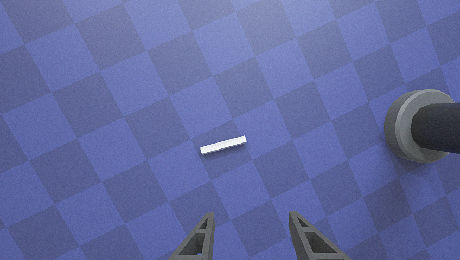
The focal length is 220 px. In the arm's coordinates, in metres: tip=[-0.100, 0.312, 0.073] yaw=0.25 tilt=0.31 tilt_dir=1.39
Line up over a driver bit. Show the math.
Driver bit: at (223, 145)
Where the gripper would land: (230, 173)
Gap right in the image ≈ -0.009 m
Gap up in the image ≈ 0.034 m
Image right, in the arm's axes = (cos(yaw), sin(yaw)) = (cos(0.25), sin(0.25)) = (0.969, 0.247)
Image up, in the arm's axes = (-sin(yaw), cos(yaw)) = (-0.247, 0.969)
Move = gap right · image right + gap up · image up = -0.009 · (0.969, 0.247) + 0.034 · (-0.247, 0.969) = (-0.017, 0.031) m
New position = tip + move = (-0.100, 0.312) + (-0.017, 0.031) = (-0.117, 0.343) m
Length of the move = √((-0.017)² + 0.031²) = 0.035 m
Already lined up (within 0.02 m)? 0.035 ≥ 0.02, so no
